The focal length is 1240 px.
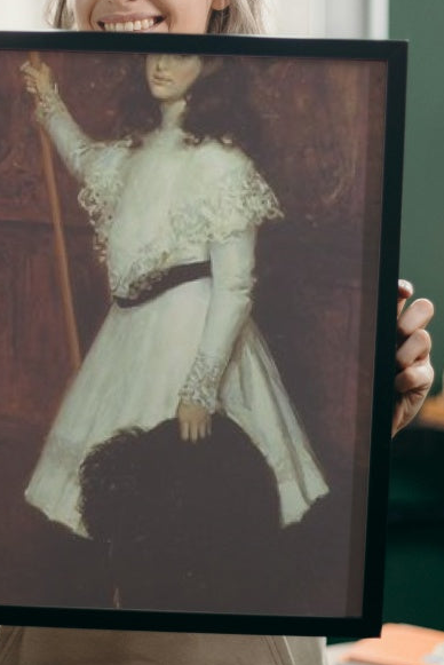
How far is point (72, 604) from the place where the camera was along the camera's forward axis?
1.01 meters

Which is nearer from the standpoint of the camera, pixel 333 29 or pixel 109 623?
pixel 109 623

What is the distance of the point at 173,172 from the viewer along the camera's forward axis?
3.18ft

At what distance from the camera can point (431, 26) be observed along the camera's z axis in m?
2.66

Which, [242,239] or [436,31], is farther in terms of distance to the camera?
[436,31]

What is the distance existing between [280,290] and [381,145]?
5.4 inches

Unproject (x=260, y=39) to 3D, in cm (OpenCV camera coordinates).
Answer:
(3, -22, 94)

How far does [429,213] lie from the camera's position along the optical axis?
2713mm

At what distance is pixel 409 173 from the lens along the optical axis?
269 centimetres

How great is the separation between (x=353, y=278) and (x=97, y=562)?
12.0 inches

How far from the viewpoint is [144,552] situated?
39.5 inches

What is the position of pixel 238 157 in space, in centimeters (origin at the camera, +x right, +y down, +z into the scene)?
(1, -14, 97)

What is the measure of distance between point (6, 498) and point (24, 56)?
0.35 meters

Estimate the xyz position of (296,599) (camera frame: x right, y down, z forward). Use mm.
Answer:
(59, 212, 1009)

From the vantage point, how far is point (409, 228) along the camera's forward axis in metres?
2.71

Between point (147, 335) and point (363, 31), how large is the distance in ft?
6.16

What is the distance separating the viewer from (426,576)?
2724 millimetres

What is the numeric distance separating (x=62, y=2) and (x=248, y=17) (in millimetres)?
202

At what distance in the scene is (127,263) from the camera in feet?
3.21

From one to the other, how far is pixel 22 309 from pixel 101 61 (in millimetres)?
205
